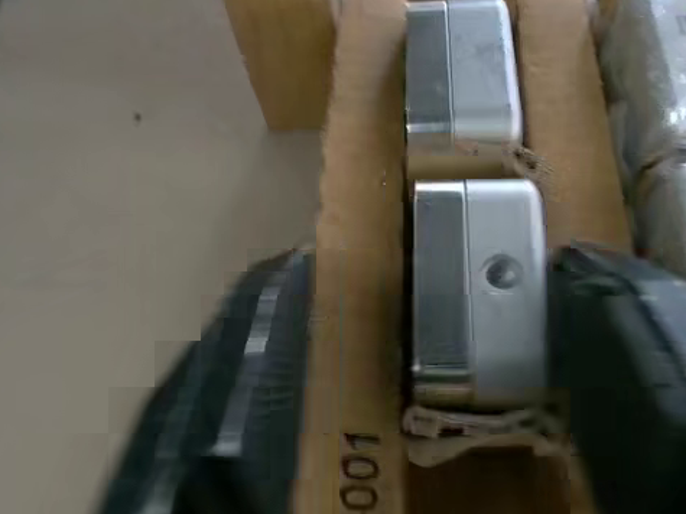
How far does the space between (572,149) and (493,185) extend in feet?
0.081

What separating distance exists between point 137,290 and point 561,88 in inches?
4.42

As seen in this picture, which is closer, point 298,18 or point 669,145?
point 669,145

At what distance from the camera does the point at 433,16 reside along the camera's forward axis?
0.398ft

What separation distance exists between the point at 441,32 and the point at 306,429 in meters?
0.085

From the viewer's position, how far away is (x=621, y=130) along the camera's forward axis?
0.374 ft

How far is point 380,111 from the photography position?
0.123 m

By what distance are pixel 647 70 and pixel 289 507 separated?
102mm

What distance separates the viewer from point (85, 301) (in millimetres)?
148

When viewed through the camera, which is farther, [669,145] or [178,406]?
[669,145]

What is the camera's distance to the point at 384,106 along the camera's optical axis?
124mm

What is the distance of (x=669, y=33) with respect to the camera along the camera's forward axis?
0.354 ft

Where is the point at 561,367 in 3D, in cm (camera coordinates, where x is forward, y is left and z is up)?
(8.9, -3.4, -1.7)

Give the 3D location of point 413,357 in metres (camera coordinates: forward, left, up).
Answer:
(0.089, -0.011, -0.015)

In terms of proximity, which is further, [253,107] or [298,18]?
[253,107]

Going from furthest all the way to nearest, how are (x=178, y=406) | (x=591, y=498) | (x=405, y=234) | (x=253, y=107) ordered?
1. (x=253, y=107)
2. (x=405, y=234)
3. (x=591, y=498)
4. (x=178, y=406)

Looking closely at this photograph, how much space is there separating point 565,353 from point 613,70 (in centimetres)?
6.8

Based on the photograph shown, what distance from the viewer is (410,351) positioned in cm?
9.8

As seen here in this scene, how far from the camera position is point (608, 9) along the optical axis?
0.124 m

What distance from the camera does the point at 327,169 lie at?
0.117m

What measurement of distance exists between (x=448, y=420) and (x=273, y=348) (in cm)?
3.1

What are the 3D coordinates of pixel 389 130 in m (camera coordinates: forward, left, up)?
(0.120, -0.010, 0.027)

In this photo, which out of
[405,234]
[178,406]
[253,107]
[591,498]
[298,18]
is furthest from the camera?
[253,107]
